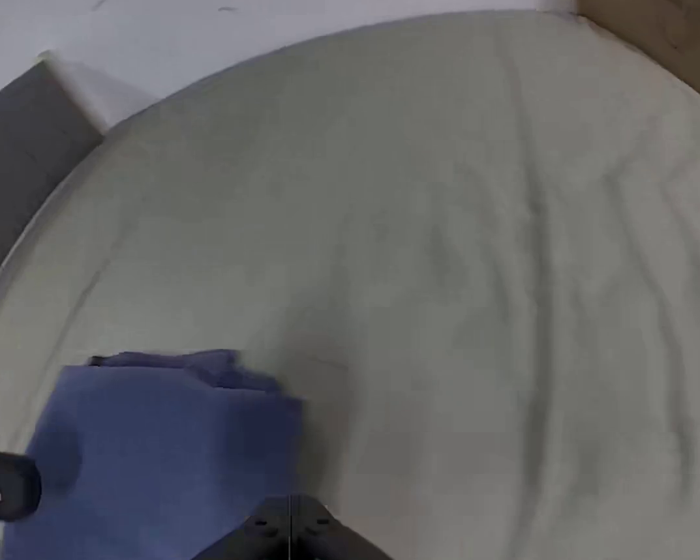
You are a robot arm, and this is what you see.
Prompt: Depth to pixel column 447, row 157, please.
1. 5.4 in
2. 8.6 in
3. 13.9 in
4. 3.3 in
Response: 3

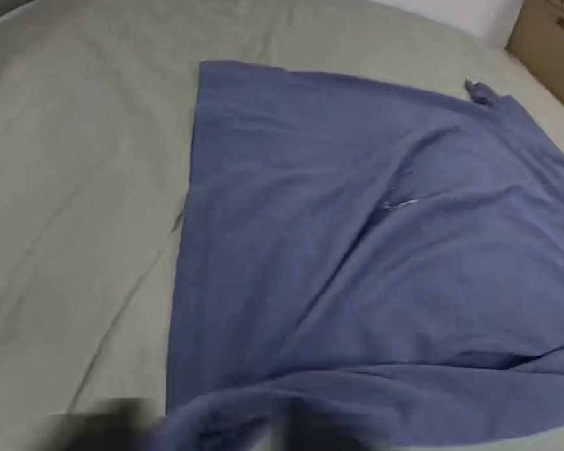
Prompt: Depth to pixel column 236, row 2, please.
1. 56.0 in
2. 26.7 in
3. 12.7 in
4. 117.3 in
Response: 2

